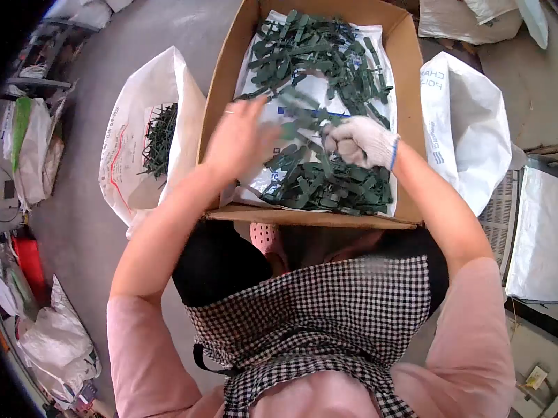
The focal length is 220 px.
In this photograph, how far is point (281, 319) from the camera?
38.3 centimetres

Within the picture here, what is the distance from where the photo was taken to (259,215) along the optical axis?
409 mm

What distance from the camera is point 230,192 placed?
51.3 cm

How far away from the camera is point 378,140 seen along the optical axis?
28.8 cm

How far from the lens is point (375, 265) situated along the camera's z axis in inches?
14.25

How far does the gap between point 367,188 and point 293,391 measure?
18.24 inches

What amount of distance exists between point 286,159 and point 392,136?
0.320 meters

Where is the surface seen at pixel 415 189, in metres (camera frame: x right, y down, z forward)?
(0.196, -0.030, 0.266)

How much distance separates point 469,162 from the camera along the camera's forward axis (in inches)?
14.19

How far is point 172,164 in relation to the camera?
398mm

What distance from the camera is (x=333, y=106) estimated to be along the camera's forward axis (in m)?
0.575

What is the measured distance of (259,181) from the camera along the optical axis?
1.859 ft

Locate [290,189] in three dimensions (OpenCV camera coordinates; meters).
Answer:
(0.030, -0.050, 0.552)

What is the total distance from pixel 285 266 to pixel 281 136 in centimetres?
42.0

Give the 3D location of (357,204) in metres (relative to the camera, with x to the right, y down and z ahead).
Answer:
(0.193, -0.011, 0.504)
